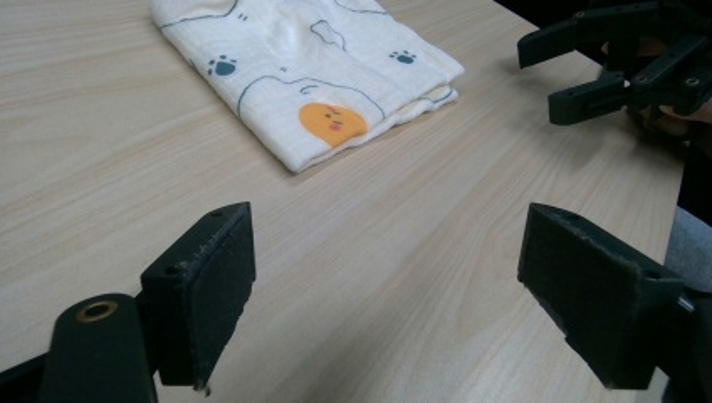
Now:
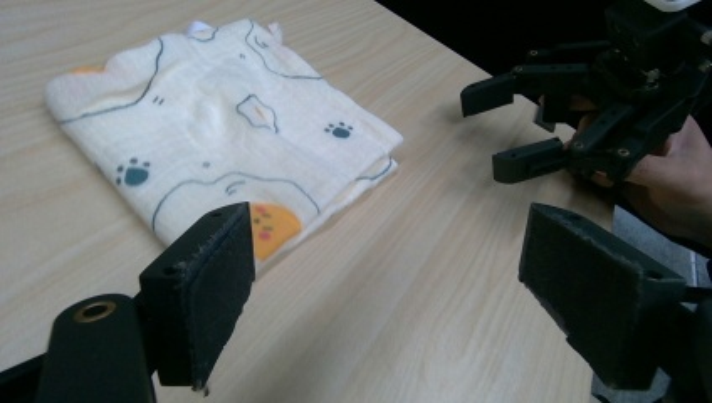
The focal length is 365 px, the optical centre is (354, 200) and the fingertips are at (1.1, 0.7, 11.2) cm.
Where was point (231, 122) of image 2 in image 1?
[305, 39]
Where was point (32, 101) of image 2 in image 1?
[141, 14]
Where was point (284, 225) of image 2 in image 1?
[352, 124]
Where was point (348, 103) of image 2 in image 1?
[412, 35]
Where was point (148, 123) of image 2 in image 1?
[234, 32]
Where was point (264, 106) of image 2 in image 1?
[334, 32]
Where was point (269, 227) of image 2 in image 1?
[339, 122]
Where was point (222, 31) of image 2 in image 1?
out of view
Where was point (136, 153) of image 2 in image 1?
[225, 52]
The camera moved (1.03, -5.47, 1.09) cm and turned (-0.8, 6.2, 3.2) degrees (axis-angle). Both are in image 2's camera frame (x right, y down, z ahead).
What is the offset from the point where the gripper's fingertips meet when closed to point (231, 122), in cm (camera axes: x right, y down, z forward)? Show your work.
Match in image 1: (305, 39)
Lens distortion: small
With the camera's turn undone = (305, 39) rotated by (0.8, -6.2, -3.2) degrees = (254, 33)
Disparity in y = 33 − 122 = -89 px
Pixels from centre = 33 − 200 = -167 px
Depth = (focal length × move down − pixels from centre × move ahead) / disparity = (365 × (-5.47) − (-167) × 1.09) / (-89) = (-1996.55 − (-182.03)) / (-89) = -1814.52 / (-89) = 20.4 cm
Right of the camera = (x − centre x) × depth / focal length = (231 − 354) × 20.4 / 365 = -6.9 cm
Down from the camera = (y − centre y) × depth / focal length = (122 − 200) × 20.4 / 365 = -4.4 cm
Offset = (right, down, depth) − fingertips = (-6.9, -4.4, 20.4) − (1.1, 0.7, 11.2) = (-8.0, -5.1, 9.2) cm
Between the fingers? no
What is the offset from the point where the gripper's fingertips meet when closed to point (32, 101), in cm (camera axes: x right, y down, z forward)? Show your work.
Match in image 1: (141, 14)
Lens distortion: small
With the camera's turn undone = (141, 14) rotated by (0.8, -6.2, -3.2) degrees = (71, 7)
Disparity in y = 7 − 101 = -94 px
Pixels from centre = 7 − 200 = -193 px
Depth = (focal length × move down − pixels from centre × move ahead) / disparity = (365 × (-5.47) − (-193) × 1.09) / (-94) = (-1996.55 − (-210.37)) / (-94) = -1786.18 / (-94) = 19.0 cm
Right of the camera = (x − centre x) × depth / focal length = (32 − 354) × 19.0 / 365 = -16.8 cm
Down from the camera = (y − centre y) × depth / focal length = (101 − 200) × 19.0 / 365 = -5.2 cm
Offset = (right, down, depth) − fingertips = (-16.8, -5.2, 19.0) − (1.1, 0.7, 11.2) = (-17.9, -5.9, 7.8) cm
Between the fingers? no
